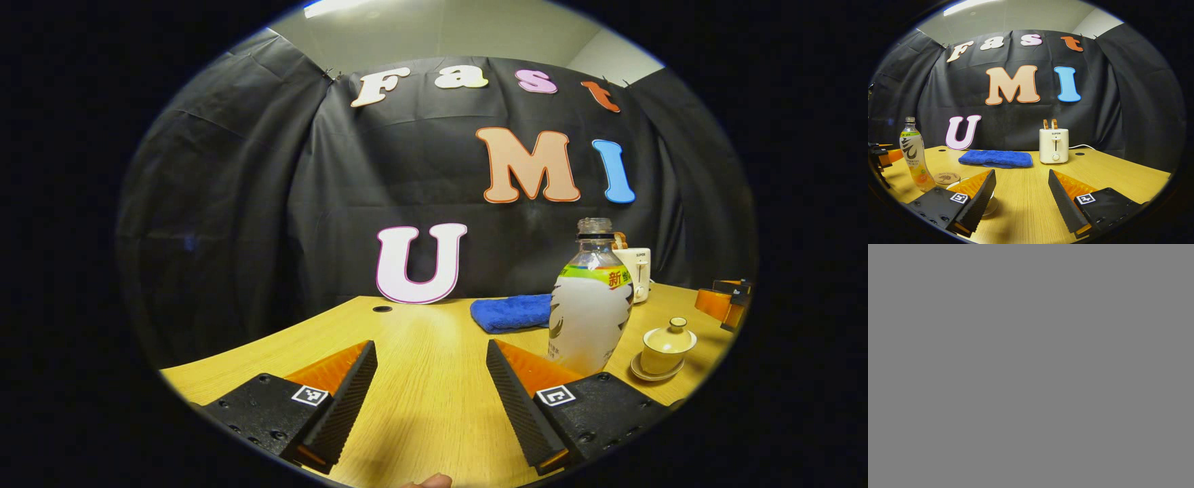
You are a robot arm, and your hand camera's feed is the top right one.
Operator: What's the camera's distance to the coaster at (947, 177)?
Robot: 23.0 cm
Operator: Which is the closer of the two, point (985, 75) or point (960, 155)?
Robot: point (960, 155)
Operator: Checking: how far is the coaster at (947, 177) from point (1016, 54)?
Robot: 102.0 cm
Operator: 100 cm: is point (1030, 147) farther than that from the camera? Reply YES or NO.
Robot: NO
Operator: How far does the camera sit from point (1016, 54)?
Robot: 75.4 cm
